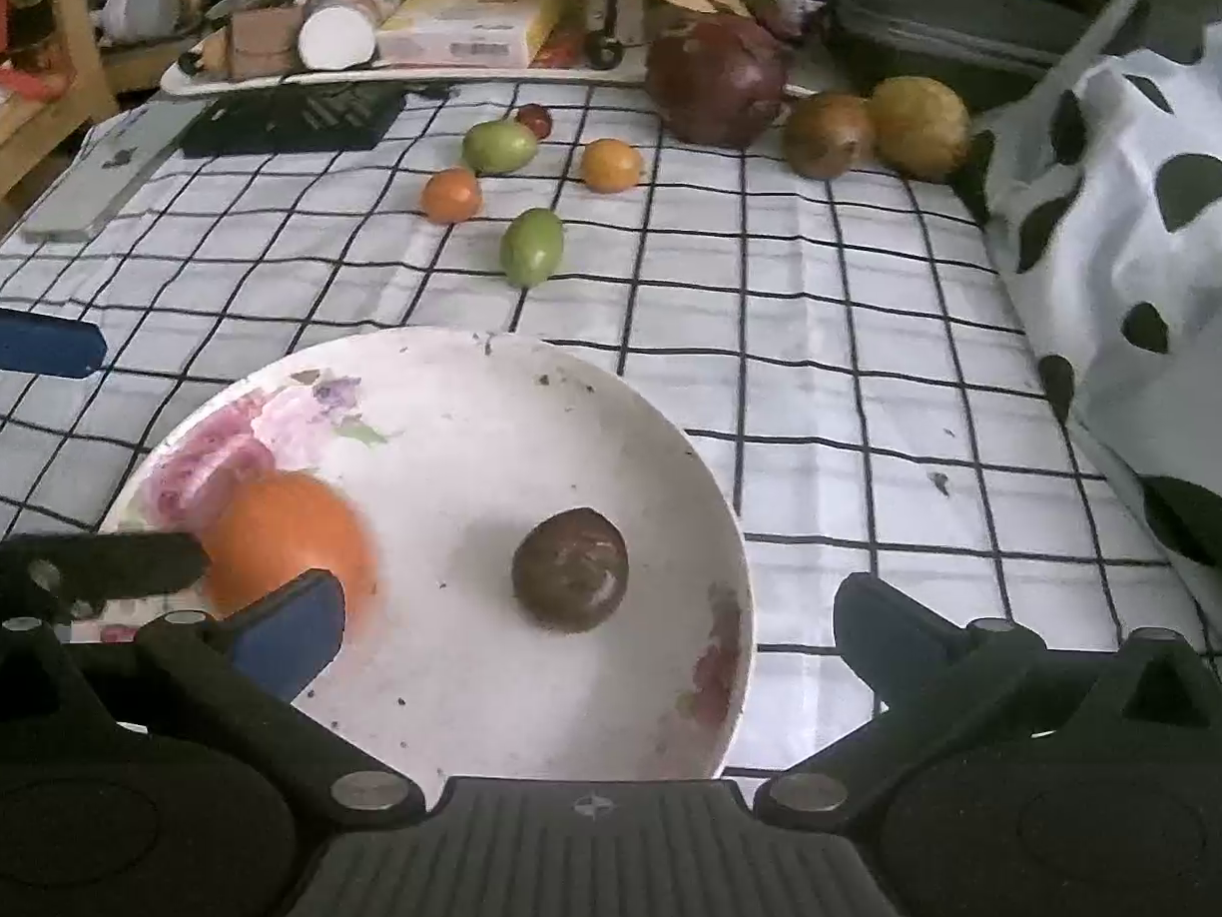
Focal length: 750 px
Ignoring perspective, the bigger of the dark brown fruit seen at <570, 564> and the large dark red fruit seen at <714, 73> is the large dark red fruit.
For the large dark red fruit seen at <714, 73> to get to the white floral plate seen at <459, 439>, it must be dragged across the image to the left.
Given the location of the dark brown fruit seen at <570, 564>, the move that brings the large dark red fruit seen at <714, 73> there in camera terms is 7 cm left, 21 cm down and 15 cm back.
For the white floral plate seen at <459, 439> versus the large dark red fruit seen at <714, 73> in the camera frame, the vertical direction is down.
